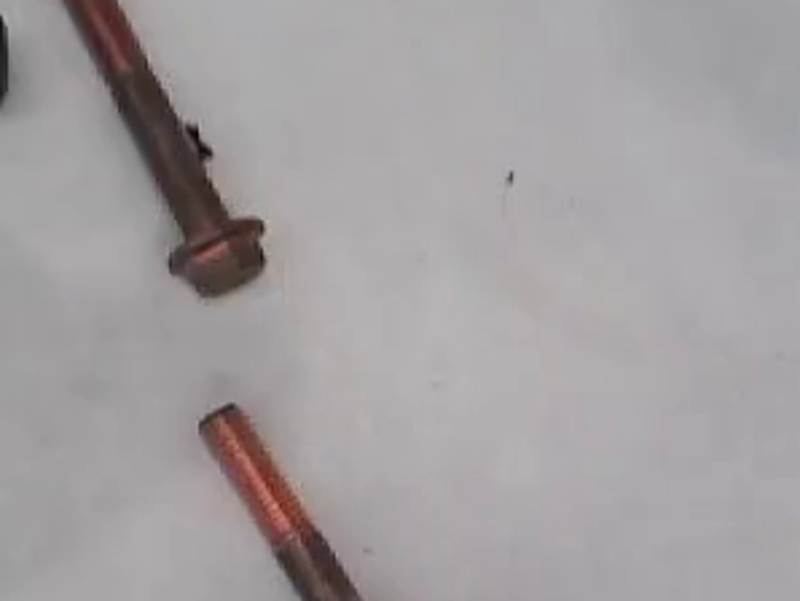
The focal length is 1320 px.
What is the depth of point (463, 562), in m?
0.270
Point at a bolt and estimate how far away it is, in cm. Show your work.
Pixel: (218, 258)
Endpoints: (67, 10), (240, 284)
Apparent span = √((240 - 67)² + (284 - 10)²) = 324 px
True span ≈ 6.5 cm
Distance = focal length × true span / apparent span = 1320 × 6.5 / 324 = 26.5 cm
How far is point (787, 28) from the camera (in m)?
0.359
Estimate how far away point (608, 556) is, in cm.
28.6
